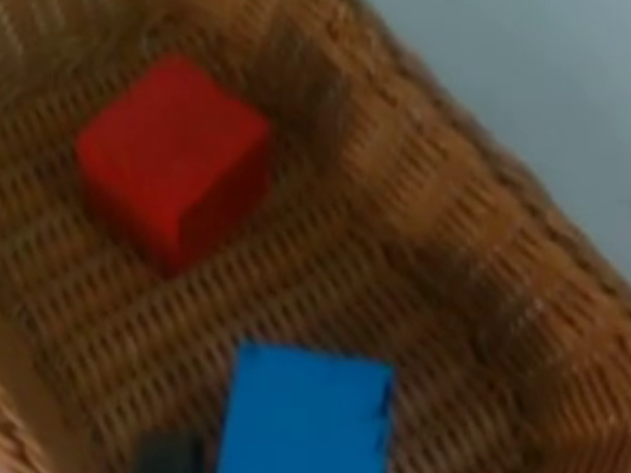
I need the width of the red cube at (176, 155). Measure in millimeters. 65 millimeters
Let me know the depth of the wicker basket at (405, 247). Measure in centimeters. 48.2 centimeters
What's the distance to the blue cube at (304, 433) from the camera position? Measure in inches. 15.7 inches
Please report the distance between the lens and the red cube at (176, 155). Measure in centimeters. 45.2 centimeters
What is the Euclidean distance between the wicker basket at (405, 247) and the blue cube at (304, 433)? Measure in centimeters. 10.9 centimeters
